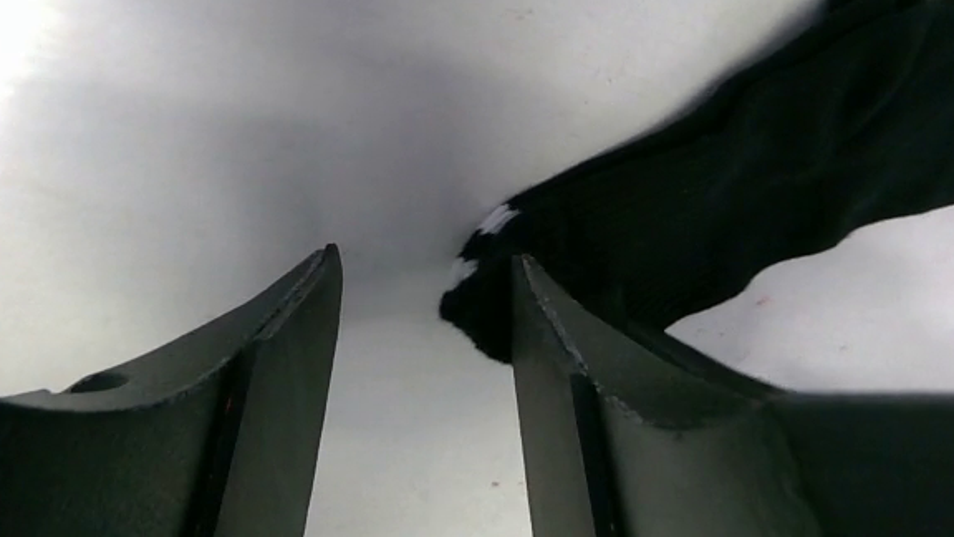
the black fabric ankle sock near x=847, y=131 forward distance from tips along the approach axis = 2.2 in
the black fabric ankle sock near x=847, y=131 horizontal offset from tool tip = Right: 4.9 in
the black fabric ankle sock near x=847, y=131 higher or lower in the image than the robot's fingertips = Higher
